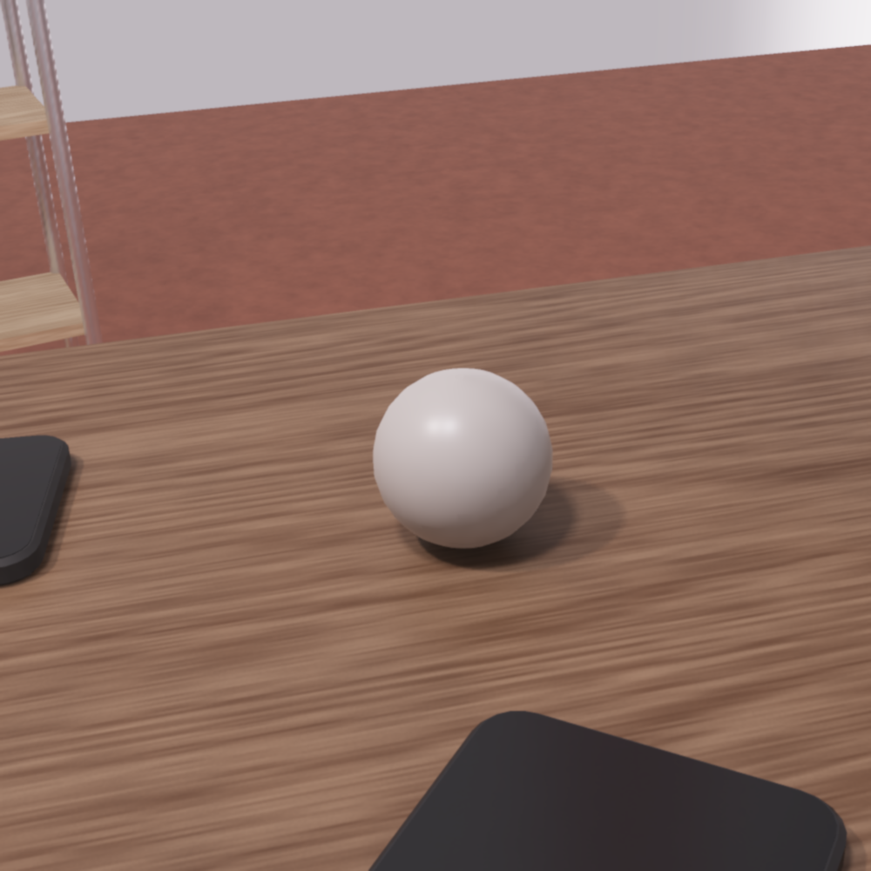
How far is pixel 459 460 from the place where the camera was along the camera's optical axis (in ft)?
1.088

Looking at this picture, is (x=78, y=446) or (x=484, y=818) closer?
(x=484, y=818)

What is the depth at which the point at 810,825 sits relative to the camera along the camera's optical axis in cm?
25.4

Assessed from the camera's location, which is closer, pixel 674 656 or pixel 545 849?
pixel 545 849

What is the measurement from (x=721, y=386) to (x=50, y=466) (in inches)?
8.36

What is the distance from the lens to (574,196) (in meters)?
3.629

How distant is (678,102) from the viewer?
447.4 cm

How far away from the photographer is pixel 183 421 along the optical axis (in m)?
0.435

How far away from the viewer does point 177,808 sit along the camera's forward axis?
0.277 metres

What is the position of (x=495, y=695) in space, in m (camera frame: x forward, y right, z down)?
(0.305, 0.013, 0.059)

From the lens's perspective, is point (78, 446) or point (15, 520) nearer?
point (15, 520)

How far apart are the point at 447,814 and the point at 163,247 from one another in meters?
3.263

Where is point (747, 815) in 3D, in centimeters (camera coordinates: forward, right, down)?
(25.7, 5.9, 7.2)

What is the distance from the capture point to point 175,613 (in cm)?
33.9

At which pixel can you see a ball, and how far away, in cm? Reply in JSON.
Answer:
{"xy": [462, 458], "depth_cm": 33.2}

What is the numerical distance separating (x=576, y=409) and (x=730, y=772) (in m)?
0.180

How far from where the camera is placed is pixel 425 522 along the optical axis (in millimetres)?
341

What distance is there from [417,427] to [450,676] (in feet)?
0.207
